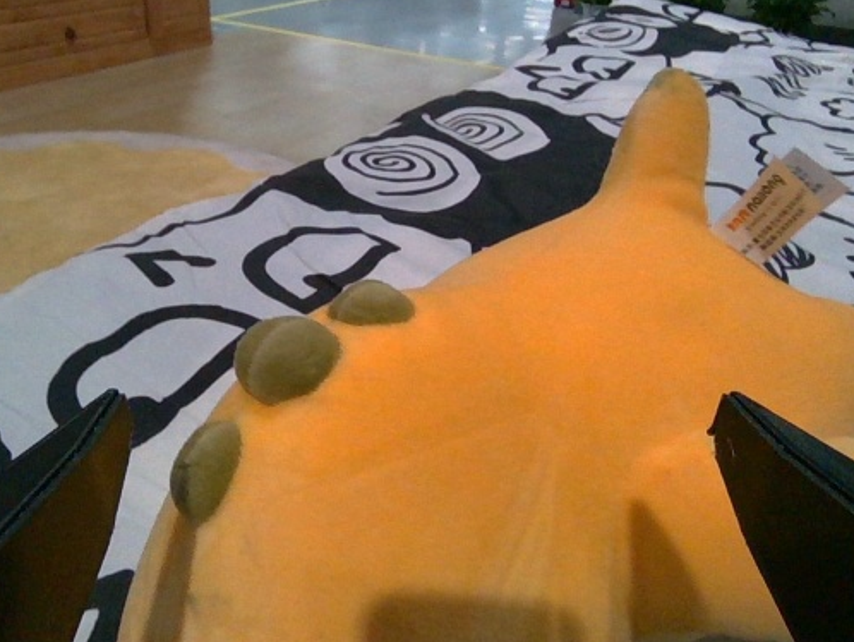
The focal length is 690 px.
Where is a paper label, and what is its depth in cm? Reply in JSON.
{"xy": [794, 187], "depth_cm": 21.2}
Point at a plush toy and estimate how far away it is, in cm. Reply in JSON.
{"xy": [458, 471], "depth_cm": 13.6}
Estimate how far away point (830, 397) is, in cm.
17.0
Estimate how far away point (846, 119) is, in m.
0.716
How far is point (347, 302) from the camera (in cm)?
15.6
